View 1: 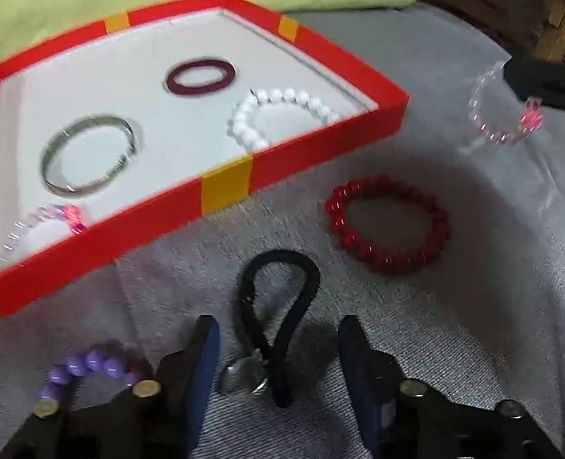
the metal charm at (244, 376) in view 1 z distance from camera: 0.120 m
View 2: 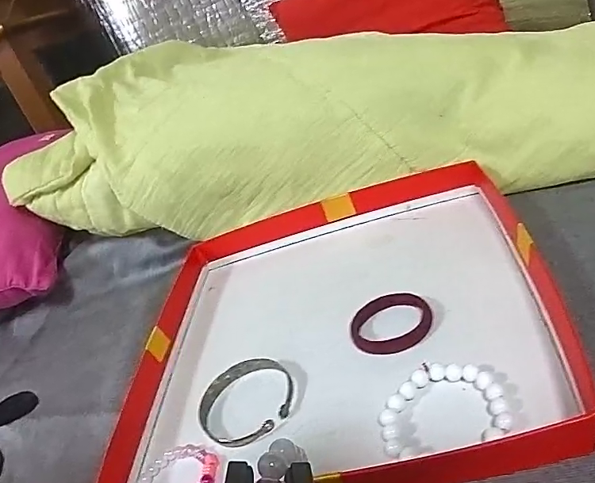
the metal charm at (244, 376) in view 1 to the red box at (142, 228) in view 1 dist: 0.077 m
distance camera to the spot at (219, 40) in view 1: 0.276 m
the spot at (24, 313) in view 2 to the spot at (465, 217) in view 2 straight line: 0.574 m
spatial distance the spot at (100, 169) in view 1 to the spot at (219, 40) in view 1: 0.179 m
